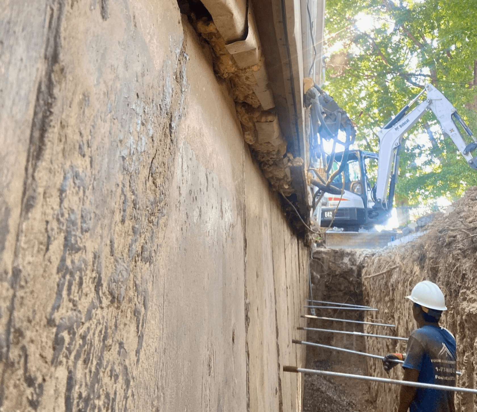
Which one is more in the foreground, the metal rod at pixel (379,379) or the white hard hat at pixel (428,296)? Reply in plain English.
From the camera's viewpoint, the closer of the metal rod at pixel (379,379) and the white hard hat at pixel (428,296) is the metal rod.

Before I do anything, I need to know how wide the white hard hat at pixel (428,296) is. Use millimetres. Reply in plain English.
Measured across, the white hard hat at pixel (428,296) comes to 191 mm.

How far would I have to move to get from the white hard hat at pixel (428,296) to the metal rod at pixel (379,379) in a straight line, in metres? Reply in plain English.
The estimated distance from the metal rod at pixel (379,379) to the white hard hat at pixel (428,296) is 0.911 m.

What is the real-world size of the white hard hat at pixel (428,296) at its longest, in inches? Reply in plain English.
The real-world length of the white hard hat at pixel (428,296) comes to approximately 11.5 in.

